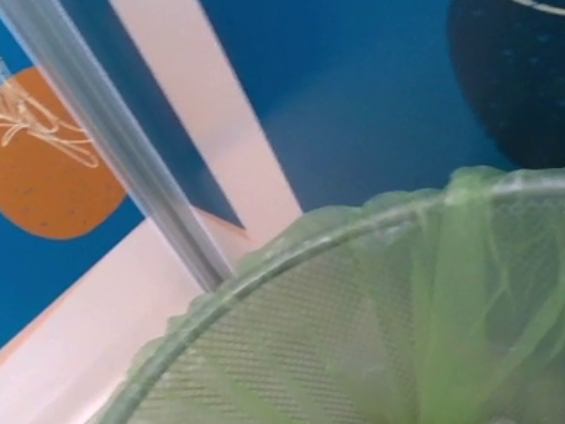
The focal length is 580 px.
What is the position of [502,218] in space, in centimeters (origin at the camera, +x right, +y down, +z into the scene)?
(7.4, 0.3, 20.1)

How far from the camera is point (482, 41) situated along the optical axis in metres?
0.20

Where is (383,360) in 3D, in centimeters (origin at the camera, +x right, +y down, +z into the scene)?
(4.2, 6.3, 24.2)

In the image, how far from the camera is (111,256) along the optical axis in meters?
0.58

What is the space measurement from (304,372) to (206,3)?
19.1 cm

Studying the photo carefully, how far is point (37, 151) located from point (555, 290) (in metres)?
0.45

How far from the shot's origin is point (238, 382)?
22.1 cm

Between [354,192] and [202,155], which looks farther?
[202,155]

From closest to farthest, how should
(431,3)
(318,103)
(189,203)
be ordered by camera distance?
(431,3) → (318,103) → (189,203)

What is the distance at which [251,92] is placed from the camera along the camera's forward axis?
0.33 meters

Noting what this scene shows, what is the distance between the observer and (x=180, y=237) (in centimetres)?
61.2

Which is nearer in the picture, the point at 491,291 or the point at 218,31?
the point at 491,291

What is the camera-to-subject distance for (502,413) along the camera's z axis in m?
0.25

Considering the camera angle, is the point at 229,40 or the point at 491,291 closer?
the point at 491,291

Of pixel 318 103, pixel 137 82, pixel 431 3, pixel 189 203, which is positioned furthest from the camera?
pixel 189 203

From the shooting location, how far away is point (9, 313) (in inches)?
20.71

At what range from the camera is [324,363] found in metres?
0.24

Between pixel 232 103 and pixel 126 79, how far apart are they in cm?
15.1

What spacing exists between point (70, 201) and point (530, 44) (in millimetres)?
454

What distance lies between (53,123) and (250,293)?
0.37 meters

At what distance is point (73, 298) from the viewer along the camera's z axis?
56.6 cm

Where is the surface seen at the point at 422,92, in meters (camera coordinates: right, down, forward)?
(0.054, -0.046, 0.233)

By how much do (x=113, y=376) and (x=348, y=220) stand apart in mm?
489
